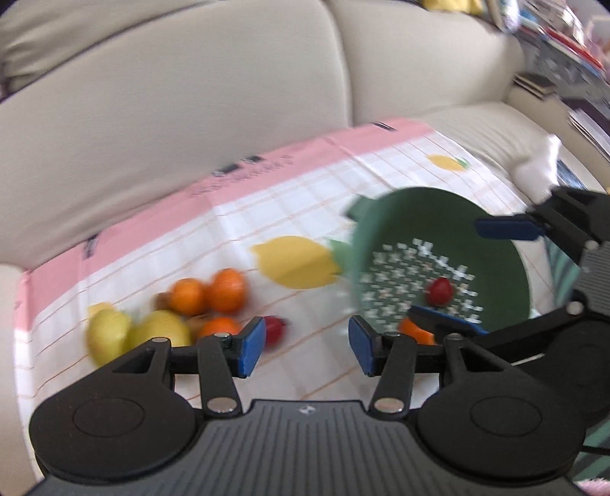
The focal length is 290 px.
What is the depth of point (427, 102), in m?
0.604
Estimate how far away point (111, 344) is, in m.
0.221
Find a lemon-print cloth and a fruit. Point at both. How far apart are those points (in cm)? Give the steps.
Lemon-print cloth: at (297, 190), depth ≈ 40.4 cm
Fruit: at (229, 285), depth ≈ 26.8 cm
Gap across the image ≈ 13.7 cm
Depth gap = 40.4 - 26.8 = 13.6 cm
Total distance = sqrt(gap across the image^2 + depth gap^2) = sqrt(13.7^2 + 13.6^2) = 19.3 cm
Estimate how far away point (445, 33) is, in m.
0.521
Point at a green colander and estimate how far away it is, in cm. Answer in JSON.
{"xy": [414, 236], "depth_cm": 33.5}
